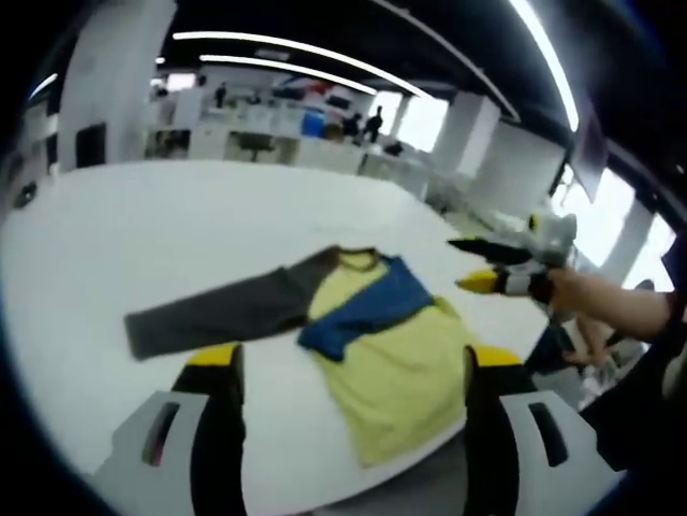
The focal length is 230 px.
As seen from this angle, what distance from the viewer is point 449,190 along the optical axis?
136.03 inches

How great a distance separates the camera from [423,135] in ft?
17.074

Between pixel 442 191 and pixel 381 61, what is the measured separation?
371.1 centimetres

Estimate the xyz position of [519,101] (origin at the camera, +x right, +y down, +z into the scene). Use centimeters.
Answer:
(335.5, -300.1, 289.7)

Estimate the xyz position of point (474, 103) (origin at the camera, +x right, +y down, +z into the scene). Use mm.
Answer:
(2404, -2880, 3303)

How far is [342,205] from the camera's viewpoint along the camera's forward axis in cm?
83.1

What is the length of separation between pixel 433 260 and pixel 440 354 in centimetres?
36.3

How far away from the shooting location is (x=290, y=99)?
539.0cm

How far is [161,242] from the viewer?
1.233 feet

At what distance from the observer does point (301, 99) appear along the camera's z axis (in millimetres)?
5486

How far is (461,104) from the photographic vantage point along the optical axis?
3565 mm

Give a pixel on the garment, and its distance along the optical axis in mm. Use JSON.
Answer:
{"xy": [366, 333], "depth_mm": 376}

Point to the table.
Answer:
(140, 237)

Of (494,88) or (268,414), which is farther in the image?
(494,88)

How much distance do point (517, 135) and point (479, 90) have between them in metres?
1.303

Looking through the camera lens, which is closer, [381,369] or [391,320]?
[381,369]

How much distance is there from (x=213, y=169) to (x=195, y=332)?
2.536ft

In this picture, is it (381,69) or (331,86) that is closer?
(381,69)

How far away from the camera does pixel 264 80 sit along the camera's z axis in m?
4.765
